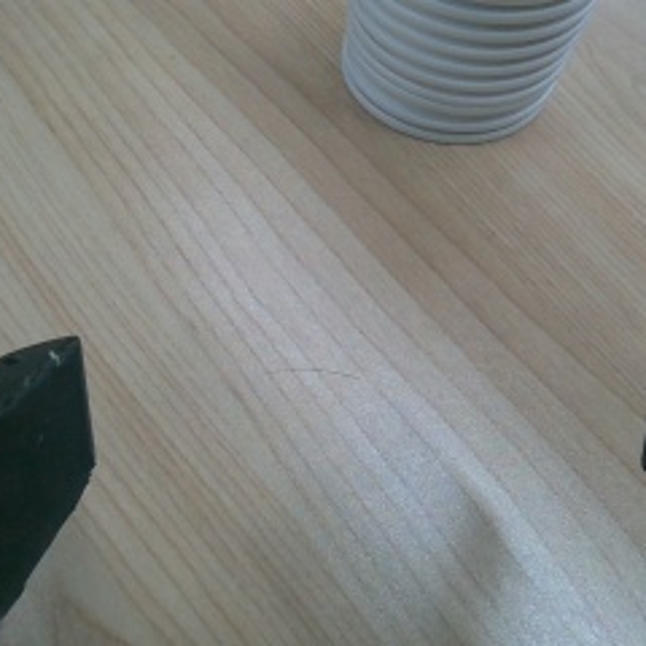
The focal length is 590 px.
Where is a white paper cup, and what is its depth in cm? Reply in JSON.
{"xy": [450, 60], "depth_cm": 16.1}
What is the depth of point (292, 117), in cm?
19.2
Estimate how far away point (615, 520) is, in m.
0.136
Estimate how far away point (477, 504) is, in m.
0.137
